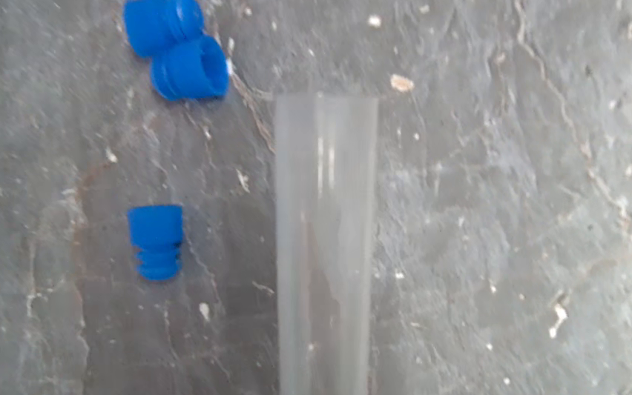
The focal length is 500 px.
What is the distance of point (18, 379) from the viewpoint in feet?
0.56

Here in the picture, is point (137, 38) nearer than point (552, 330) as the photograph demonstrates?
No

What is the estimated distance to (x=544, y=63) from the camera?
13.7 cm

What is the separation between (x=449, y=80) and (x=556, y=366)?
79 mm

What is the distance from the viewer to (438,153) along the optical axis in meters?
0.14

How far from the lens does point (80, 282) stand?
16.8 cm

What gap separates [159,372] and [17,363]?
0.183 feet

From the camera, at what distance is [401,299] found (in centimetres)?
14.2

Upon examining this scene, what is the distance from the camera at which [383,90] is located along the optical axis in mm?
148

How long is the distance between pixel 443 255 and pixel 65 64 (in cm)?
14.1

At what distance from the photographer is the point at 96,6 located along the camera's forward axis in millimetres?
174

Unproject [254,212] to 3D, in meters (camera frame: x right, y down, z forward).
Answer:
(-0.019, 0.005, 0.155)

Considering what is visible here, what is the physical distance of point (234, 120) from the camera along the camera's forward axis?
159 millimetres

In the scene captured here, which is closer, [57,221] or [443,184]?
[443,184]

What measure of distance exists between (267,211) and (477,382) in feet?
0.25

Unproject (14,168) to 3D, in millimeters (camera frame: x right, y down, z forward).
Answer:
(-107, -9, 178)

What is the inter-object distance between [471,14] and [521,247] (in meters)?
0.06

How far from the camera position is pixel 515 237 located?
0.14m

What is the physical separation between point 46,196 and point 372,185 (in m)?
0.11

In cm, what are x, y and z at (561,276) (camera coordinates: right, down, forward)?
(6.6, 2.0, 13.2)
